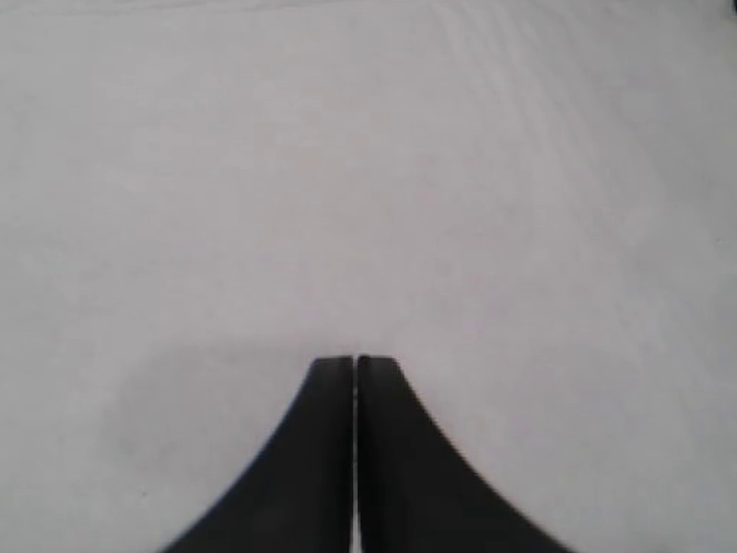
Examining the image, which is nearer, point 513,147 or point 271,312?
point 271,312

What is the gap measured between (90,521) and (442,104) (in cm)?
18.9

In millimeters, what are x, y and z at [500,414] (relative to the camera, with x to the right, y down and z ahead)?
(39, 40, 219)

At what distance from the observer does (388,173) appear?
0.260 metres

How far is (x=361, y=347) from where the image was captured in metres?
0.224

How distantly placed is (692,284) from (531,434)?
0.272 feet

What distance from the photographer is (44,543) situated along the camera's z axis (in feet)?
0.614

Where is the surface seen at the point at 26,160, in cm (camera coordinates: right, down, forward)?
(-11.8, -4.0, 24.4)

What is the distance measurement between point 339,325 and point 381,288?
0.76 inches

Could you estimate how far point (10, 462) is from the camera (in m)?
0.196

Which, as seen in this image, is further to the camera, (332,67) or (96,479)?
(332,67)

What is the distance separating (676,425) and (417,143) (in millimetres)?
128

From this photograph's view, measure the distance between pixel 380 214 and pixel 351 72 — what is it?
0.231 ft

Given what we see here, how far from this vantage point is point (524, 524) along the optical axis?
7.4 centimetres

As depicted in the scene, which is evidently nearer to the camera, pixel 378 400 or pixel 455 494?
pixel 455 494

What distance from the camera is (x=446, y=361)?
0.738 feet

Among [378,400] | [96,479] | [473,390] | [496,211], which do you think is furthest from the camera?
[496,211]

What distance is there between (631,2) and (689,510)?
0.225 m

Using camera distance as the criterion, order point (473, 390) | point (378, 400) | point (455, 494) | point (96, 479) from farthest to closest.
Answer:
point (473, 390), point (96, 479), point (378, 400), point (455, 494)

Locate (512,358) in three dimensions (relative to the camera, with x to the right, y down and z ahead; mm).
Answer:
(45, 25, 228)

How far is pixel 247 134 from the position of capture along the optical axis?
26.2 centimetres

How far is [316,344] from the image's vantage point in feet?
0.732

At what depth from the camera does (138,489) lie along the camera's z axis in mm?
196
